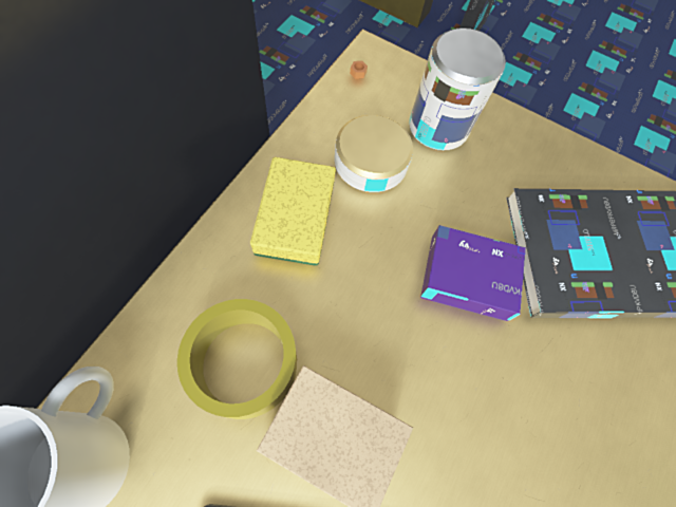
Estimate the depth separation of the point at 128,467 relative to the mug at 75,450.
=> About 3.0in
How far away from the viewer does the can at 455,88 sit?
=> About 16.1in
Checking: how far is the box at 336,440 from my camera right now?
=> About 11.8in
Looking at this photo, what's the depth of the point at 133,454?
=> About 14.0in
